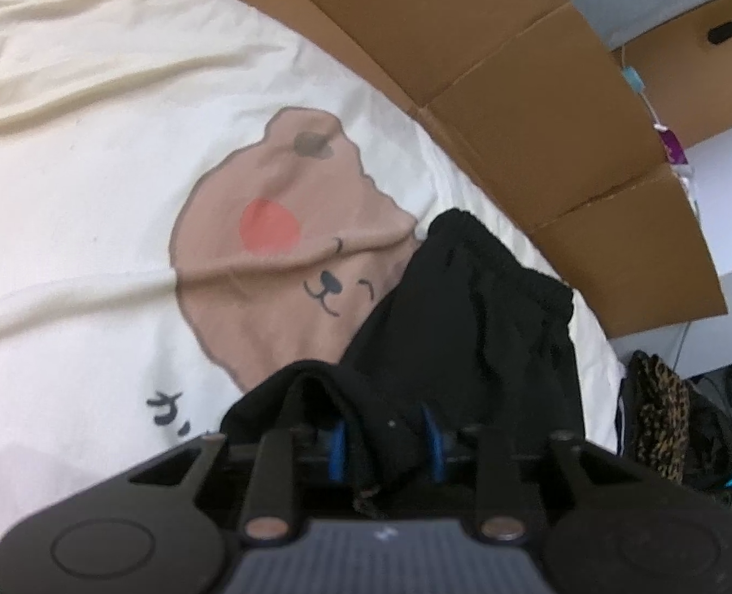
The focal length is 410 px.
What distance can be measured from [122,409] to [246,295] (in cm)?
7.9

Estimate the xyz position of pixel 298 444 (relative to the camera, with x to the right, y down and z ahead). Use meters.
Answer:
(-0.017, 0.036, 0.094)

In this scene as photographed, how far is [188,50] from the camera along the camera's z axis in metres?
0.203

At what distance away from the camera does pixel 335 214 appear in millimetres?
245

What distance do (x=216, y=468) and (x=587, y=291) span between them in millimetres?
545

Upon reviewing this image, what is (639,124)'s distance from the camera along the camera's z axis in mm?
333

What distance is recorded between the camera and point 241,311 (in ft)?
0.599

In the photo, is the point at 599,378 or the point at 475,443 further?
the point at 599,378

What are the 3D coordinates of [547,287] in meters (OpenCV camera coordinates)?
(0.134, -0.009, 0.282)

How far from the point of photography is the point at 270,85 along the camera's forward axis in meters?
0.240

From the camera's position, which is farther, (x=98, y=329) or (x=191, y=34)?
(x=191, y=34)

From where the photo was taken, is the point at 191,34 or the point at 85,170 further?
the point at 191,34

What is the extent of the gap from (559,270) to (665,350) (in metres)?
0.256

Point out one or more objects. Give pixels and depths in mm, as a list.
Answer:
- brown bear cartoon [281, 257]: 204 mm

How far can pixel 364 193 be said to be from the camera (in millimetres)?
269

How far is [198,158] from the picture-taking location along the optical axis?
7.55 inches

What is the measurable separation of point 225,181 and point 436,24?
1.013ft

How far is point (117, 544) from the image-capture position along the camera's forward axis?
47 mm
